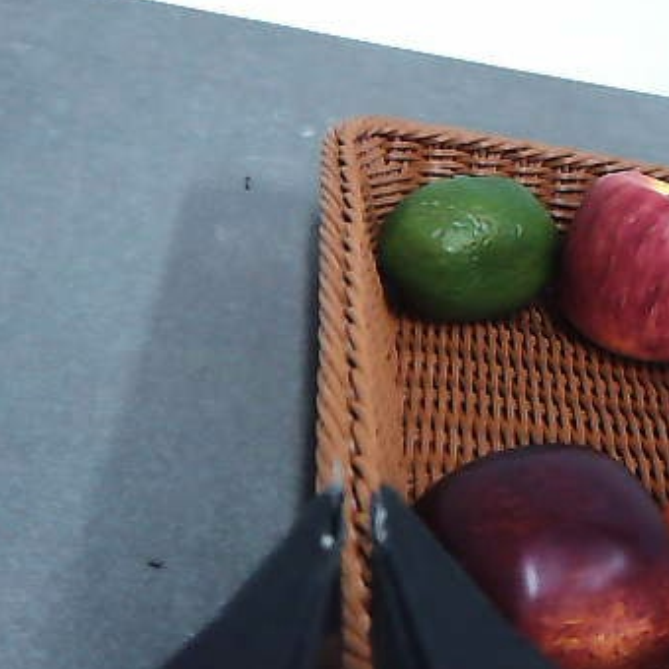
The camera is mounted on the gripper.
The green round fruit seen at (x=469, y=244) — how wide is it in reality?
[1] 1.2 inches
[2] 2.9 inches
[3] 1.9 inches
2
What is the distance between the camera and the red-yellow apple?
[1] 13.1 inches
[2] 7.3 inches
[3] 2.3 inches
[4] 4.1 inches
1
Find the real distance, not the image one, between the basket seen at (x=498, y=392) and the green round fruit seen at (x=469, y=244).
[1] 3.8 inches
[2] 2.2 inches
2
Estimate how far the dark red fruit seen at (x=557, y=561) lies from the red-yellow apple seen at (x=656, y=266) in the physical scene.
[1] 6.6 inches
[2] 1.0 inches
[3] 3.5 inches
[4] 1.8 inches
1
